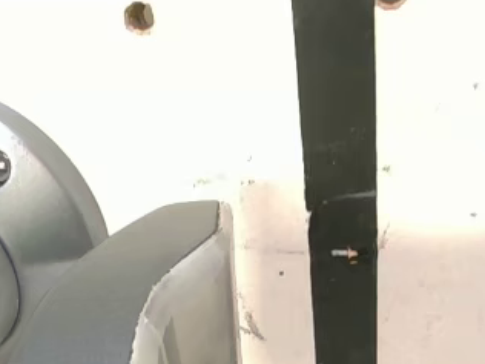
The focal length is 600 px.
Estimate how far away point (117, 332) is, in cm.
8.4
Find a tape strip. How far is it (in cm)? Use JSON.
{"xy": [338, 188], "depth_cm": 17.0}
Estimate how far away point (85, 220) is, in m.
0.185
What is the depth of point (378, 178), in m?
0.166
